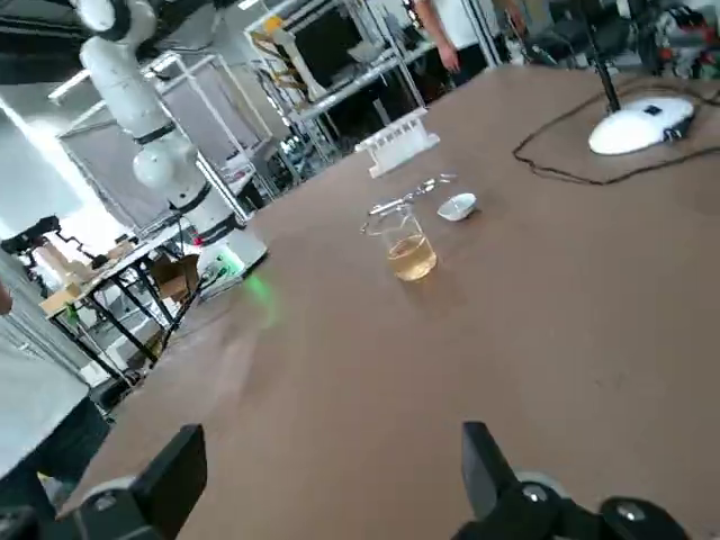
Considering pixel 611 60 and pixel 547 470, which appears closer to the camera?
pixel 547 470

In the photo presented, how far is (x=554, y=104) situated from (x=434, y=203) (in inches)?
15.01

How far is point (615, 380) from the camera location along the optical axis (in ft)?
1.205

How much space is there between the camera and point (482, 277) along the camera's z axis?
59.3cm

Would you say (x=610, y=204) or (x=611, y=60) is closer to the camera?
(x=610, y=204)

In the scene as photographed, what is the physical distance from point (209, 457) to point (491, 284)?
0.446 m

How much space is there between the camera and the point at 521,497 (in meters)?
0.107

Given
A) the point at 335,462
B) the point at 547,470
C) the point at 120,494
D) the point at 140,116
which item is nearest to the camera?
the point at 120,494

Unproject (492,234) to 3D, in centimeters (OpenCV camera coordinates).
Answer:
(20.0, -5.7, 66.9)

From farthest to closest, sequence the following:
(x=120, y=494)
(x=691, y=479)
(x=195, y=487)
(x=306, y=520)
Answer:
1. (x=306, y=520)
2. (x=691, y=479)
3. (x=195, y=487)
4. (x=120, y=494)

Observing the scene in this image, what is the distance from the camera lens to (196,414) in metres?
0.707

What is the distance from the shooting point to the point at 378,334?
0.615m

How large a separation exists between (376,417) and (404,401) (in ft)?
0.121

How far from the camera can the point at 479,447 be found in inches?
5.56

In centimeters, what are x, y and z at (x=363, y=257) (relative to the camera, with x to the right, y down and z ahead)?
(0.5, -2.9, 86.4)

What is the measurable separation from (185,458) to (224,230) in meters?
1.064

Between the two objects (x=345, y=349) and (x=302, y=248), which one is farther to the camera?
(x=302, y=248)

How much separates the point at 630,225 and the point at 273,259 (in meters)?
0.860

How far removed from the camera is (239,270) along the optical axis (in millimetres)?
1160

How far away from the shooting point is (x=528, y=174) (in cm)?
76.4

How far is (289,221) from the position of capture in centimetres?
142.4

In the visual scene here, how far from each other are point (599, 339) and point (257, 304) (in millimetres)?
724

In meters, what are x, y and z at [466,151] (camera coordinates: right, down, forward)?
(0.251, -0.289, 1.041)
